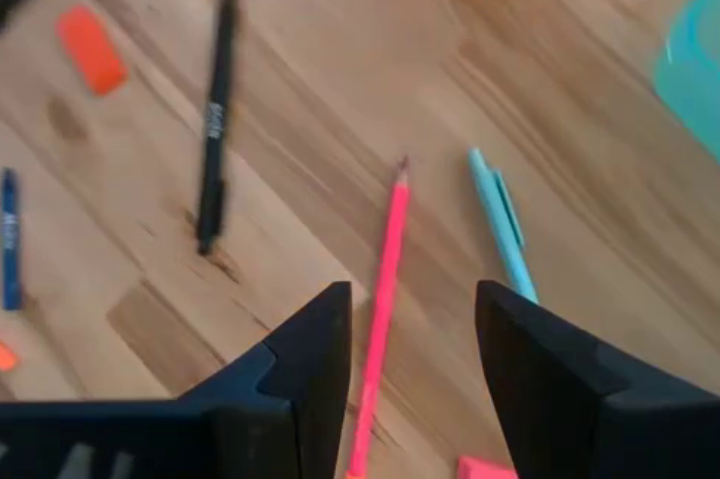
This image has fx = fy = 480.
Prompt: For an observer opposite the camera and looking at it, does the pink pencil at (384, 292) appear to the right of the teal pen at (500, 226)? Answer in JSON.
Response: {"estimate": "yes"}

Prompt: In normalised coordinates running from -1 at the right edge to +1 at the left edge, is the teal pen at (500, 226)'s horizontal coordinate positive or negative? Answer in JSON.
Response: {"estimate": "negative"}

